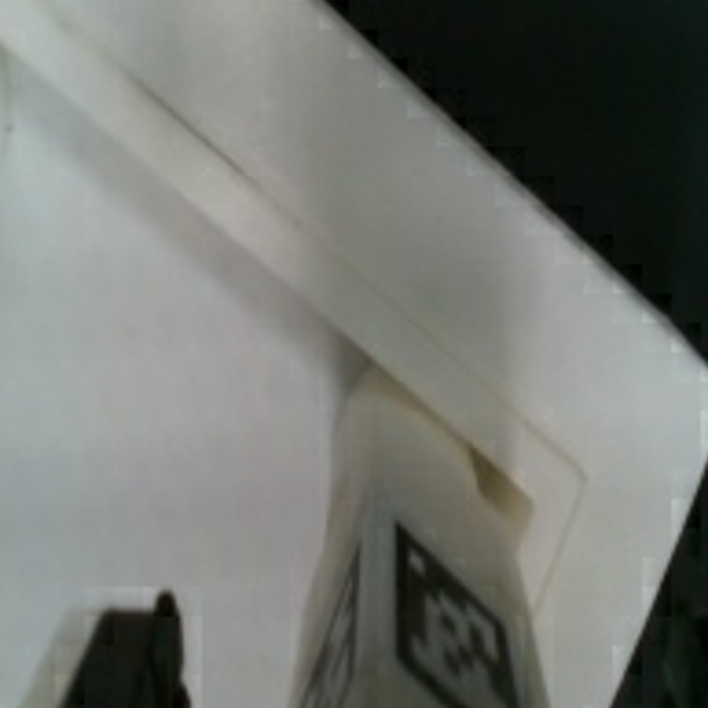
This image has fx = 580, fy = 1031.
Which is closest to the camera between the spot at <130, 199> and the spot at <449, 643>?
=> the spot at <449, 643>
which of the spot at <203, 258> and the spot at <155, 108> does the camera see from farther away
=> the spot at <203, 258>
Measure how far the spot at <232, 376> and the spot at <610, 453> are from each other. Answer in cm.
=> 8.3 cm
